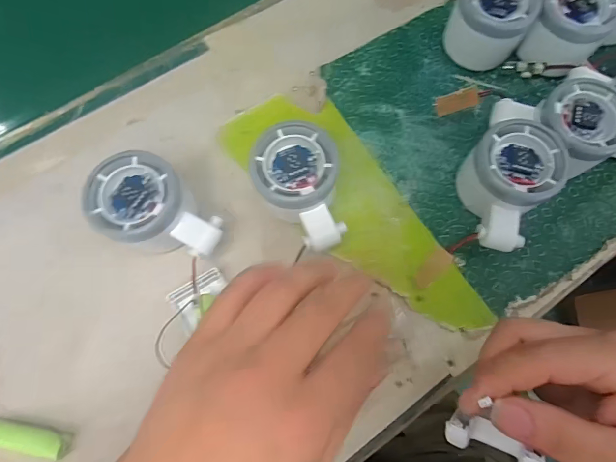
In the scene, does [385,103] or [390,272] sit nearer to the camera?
[390,272]

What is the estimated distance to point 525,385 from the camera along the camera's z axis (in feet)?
0.52

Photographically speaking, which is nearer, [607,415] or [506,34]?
[607,415]

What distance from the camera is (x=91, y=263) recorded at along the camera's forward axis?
0.28m

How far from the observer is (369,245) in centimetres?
28.1

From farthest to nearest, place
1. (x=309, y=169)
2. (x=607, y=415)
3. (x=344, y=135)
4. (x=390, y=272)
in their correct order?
(x=344, y=135) > (x=390, y=272) > (x=309, y=169) > (x=607, y=415)

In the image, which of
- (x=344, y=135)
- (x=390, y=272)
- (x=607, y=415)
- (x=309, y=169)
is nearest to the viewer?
(x=607, y=415)

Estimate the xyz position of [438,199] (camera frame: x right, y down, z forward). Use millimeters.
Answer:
(101, -24, 289)

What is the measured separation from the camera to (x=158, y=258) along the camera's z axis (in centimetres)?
28.4

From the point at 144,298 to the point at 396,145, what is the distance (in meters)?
0.22

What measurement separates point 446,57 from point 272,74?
151 mm

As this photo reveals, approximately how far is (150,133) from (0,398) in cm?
20.7

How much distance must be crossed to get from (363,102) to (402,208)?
0.10m

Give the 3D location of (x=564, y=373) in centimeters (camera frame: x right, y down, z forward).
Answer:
(10.5, 5.8, 15.4)

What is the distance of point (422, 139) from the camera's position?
0.999ft

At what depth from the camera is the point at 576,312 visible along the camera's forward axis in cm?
87.5

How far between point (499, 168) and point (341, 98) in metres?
0.14

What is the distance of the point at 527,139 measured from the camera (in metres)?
0.25

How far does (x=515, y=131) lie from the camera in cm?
24.8

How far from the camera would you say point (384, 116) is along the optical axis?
0.31 m

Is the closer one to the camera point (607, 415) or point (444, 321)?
point (607, 415)

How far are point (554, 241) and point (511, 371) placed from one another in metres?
0.16

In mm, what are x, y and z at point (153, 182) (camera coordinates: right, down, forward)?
(-99, -32, 250)
